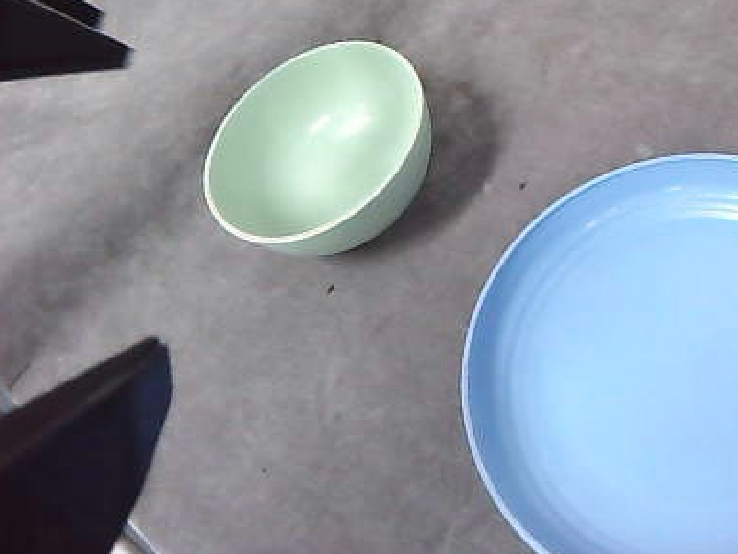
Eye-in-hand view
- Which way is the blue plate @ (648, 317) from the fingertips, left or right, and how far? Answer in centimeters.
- It comes to 7 centimeters right.
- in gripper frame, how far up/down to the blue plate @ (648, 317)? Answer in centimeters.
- Move 14 centimeters down.
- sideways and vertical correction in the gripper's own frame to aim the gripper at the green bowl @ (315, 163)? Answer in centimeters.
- Shift 11 centimeters left and 13 centimeters down.
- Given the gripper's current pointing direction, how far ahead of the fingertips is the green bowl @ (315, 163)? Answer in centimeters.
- The green bowl @ (315, 163) is 40 centimeters ahead.
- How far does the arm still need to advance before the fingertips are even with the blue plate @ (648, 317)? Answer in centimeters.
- Approximately 24 centimeters.
